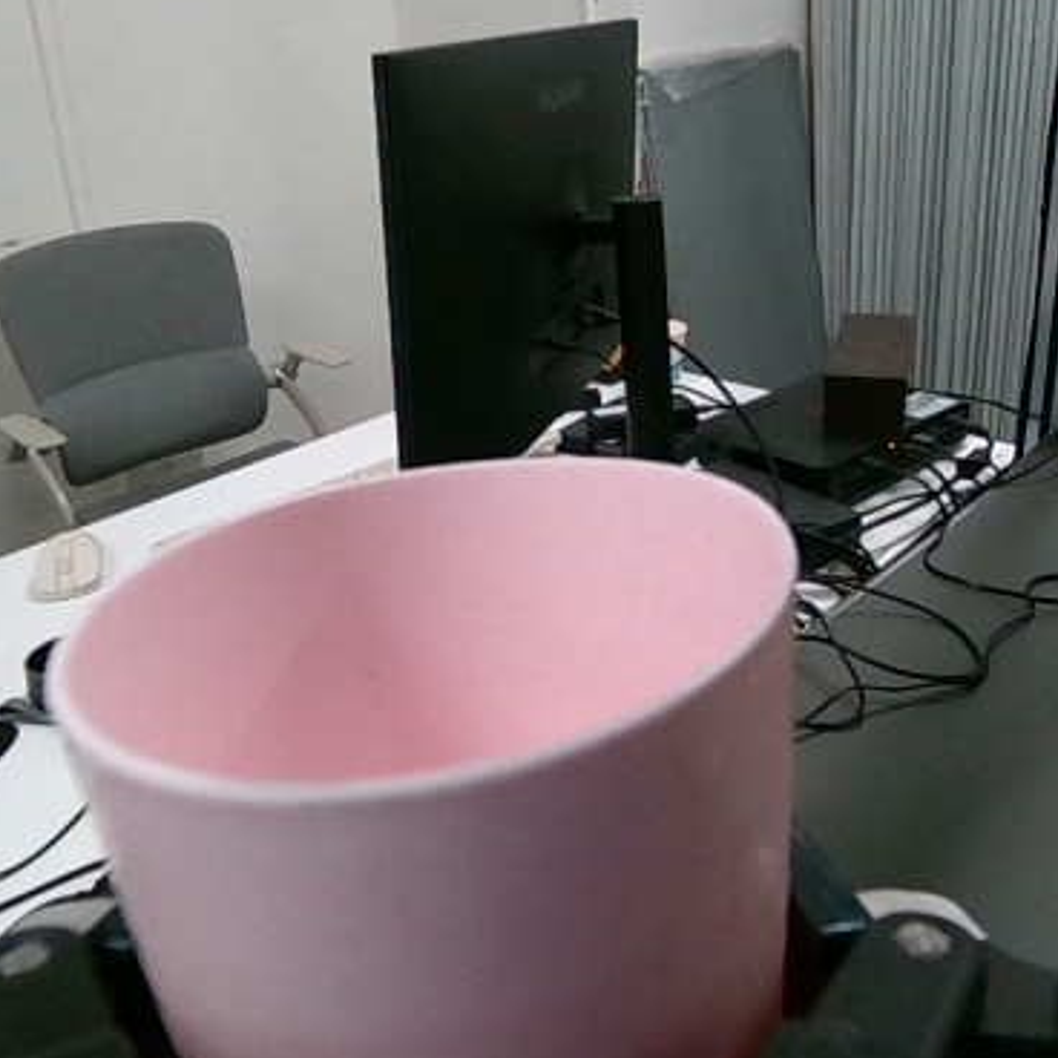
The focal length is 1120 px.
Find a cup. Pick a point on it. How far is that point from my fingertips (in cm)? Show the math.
Where the fingertips would meet: at (514, 867), depth ≈ 16.4 cm
Cup: at (447, 812), depth ≈ 7.7 cm
Forward = object depth - fingertip depth = 7.7 - 16.4 = -8.7 cm
Right of the fingertips ≈ 0.1 cm
Down from the fingertips ≈ -3.7 cm
Distance = √(forward² + right² + down²) = √((-8.7)² + 0.1² + (-3.7)²) = 9.5 cm
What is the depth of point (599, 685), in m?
0.138
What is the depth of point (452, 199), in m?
0.740
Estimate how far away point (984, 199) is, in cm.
228.3
